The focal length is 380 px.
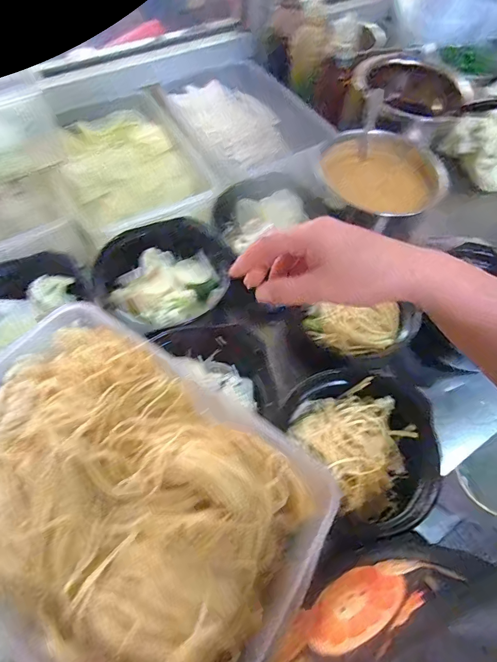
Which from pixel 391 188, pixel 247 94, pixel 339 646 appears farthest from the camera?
pixel 247 94

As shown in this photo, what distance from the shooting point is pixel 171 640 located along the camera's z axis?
0.784ft

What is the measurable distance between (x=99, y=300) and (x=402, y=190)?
50.2cm

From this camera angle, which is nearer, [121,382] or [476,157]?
[121,382]

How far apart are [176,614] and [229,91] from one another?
0.834 metres

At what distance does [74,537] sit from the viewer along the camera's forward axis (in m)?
0.268

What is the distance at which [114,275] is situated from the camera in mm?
553

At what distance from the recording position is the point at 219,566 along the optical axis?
0.268m

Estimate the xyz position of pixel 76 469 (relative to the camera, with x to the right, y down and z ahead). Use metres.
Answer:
(-0.130, 0.104, 0.285)

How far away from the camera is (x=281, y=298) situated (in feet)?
0.927

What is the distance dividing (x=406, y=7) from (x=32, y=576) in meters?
1.140

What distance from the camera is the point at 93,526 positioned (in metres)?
0.275

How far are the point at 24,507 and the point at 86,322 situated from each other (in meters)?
0.162

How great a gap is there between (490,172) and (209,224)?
0.559 metres

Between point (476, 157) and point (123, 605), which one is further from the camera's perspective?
point (476, 157)

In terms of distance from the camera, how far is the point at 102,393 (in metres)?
0.314

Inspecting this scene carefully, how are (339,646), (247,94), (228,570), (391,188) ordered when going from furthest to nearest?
(247,94) > (391,188) > (228,570) > (339,646)

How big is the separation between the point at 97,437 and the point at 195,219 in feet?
1.194

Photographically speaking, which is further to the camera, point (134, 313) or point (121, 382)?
point (134, 313)

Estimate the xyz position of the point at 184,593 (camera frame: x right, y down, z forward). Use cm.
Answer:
(-4.1, 17.1, 24.6)

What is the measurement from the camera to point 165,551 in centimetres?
25.8

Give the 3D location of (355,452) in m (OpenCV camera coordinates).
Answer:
(0.112, 0.127, 0.397)

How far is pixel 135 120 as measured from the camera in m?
0.667
